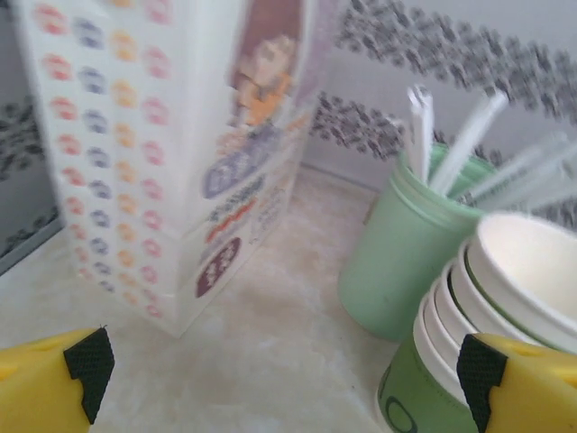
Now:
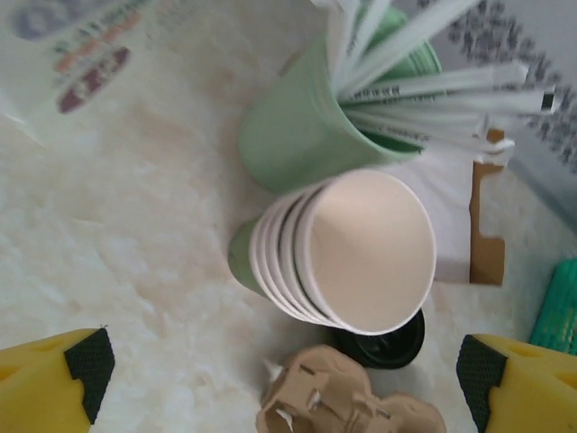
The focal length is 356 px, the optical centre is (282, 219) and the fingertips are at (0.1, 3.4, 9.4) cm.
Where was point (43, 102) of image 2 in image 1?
[191, 276]
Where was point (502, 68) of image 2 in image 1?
[543, 143]
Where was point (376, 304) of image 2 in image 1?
out of view
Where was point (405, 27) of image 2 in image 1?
[449, 152]
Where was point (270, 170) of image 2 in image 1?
[386, 305]
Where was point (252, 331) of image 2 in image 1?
out of view
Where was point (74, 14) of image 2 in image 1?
[232, 181]
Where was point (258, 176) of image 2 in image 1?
[374, 325]
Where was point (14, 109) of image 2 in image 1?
[175, 280]
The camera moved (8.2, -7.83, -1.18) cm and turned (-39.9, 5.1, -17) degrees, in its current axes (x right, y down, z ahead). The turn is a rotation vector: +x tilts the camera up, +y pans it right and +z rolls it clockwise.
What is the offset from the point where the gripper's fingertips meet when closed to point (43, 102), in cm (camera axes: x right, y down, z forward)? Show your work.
In image 1: (191, 276)
Lens distortion: small
Without the rotation = (191, 276) rotated by (39.9, -5.1, 17) degrees = (163, -37)
Shift in y = -37 − 102 = -139 px
Pixels from centre = -37 − 219 = -256 px
Depth = (focal length × move down − pixels from centre × move ahead) / shift = (356 × (-7.83) − (-256) × (-1.18)) / (-139) = (-2787.48 − 302.08) / (-139) = -3089.56 / (-139) = 22.2 cm
Right of the camera ≈ -15.1 cm
Down from the camera ≈ -7.4 cm
From the fingertips = (right, down, depth) − fingertips = (-15.1, -7.4, 22.2) − (0.1, 3.4, 9.4) = (-15.2, -10.8, 12.8) cm
Between the fingers? no
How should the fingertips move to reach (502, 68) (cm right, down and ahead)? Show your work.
In image 1: (543, 143)
Lens distortion: small
Without the rotation = (543, 143) rotated by (39.9, -5.1, 17) degrees = (646, -71)
Shift in x = 646 − 502 = 144 px
Pixels from centre = 646 − 282 = 364 px
Depth = (focal length × move right − pixels from centre × move ahead) / shift = (356 × 8.2 − 364 × (-1.18)) / 144 = (2919.2 − (-429.52)) / 144 = 3348.72 / 144 = 23.3 cm
Right of the camera ≈ 14.6 cm
Down from the camera ≈ -10.1 cm
From the fingertips = (right, down, depth) − fingertips = (14.6, -10.1, 23.3) − (0.1, 3.4, 9.4) = (14.5, -13.5, 13.9) cm
Between the fingers? no
